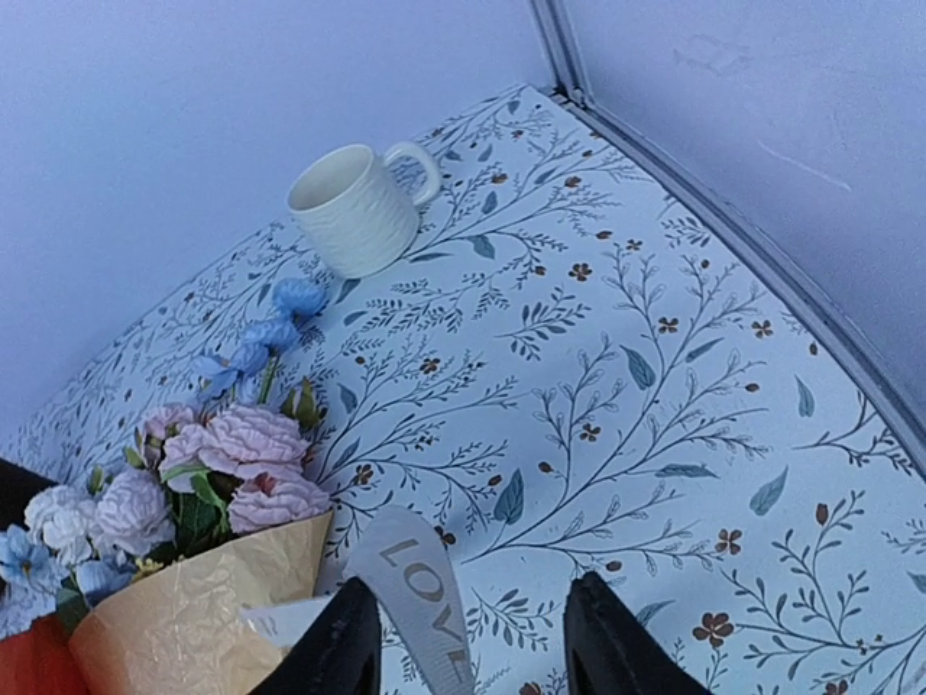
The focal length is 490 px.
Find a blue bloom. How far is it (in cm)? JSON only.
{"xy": [300, 297], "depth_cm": 40.2}
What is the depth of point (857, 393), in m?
0.223
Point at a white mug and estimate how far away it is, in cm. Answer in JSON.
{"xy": [345, 201], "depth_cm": 37.2}
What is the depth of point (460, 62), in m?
0.503
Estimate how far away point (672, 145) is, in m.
0.426
